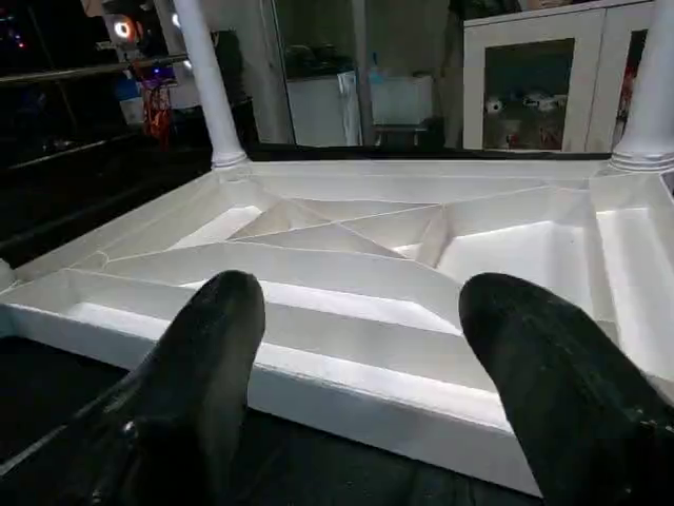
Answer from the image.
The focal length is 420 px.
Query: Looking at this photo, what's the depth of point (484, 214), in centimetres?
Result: 40.4 centimeters.
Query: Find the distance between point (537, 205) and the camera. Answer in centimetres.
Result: 39.5 centimeters.
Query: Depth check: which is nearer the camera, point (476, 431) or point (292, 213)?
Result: Point (476, 431).
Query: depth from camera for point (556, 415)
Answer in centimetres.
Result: 7.3 centimeters.
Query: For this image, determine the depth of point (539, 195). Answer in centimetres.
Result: 39.3 centimeters.
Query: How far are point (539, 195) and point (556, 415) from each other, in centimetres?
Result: 36.8 centimeters.
